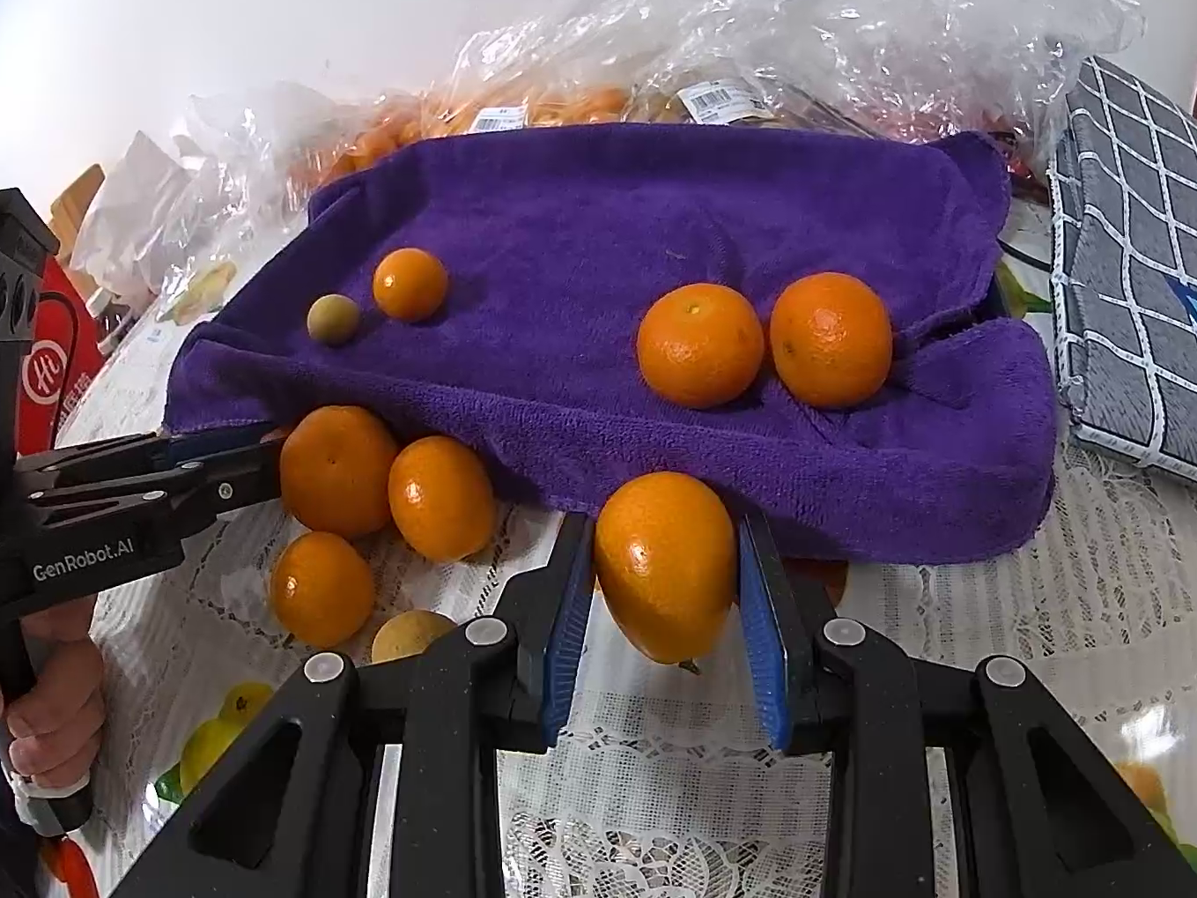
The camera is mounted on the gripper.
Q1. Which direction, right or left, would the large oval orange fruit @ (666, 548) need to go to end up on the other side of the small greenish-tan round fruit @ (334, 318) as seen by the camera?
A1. left

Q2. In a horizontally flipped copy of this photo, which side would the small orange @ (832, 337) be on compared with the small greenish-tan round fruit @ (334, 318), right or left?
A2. left

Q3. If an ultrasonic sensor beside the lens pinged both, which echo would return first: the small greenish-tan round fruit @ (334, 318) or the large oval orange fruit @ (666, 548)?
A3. the large oval orange fruit

